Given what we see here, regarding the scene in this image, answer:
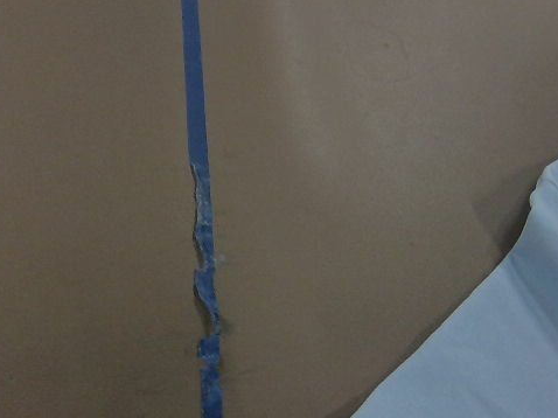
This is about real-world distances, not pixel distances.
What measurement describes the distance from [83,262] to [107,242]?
1.4cm

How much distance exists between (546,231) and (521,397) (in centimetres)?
8.6

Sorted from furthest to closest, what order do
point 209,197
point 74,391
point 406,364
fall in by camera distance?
1. point 209,197
2. point 406,364
3. point 74,391

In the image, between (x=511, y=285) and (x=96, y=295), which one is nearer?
(x=96, y=295)

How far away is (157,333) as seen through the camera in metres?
0.241

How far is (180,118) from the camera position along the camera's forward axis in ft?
0.956

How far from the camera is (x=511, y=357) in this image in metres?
0.258

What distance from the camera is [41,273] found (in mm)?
246

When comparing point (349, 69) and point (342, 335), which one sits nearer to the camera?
point (342, 335)

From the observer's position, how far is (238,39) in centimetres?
32.1

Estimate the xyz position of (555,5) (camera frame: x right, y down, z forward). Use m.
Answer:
(0.195, -0.144, 0.376)

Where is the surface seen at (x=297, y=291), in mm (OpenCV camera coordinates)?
(9, 39, 259)

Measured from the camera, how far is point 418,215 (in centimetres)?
28.6

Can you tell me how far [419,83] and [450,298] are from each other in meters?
0.134

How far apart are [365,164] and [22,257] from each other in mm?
176

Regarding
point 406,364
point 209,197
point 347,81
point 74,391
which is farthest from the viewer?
point 347,81

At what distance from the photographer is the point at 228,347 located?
9.56 inches

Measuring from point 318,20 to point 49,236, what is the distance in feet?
0.667

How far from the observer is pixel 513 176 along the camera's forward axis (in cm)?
30.6

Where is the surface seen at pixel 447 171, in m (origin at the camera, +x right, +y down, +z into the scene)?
(0.094, -0.021, 0.301)

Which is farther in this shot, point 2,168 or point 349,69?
point 349,69

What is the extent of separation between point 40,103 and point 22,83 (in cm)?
1.6

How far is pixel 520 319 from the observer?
26.7 centimetres
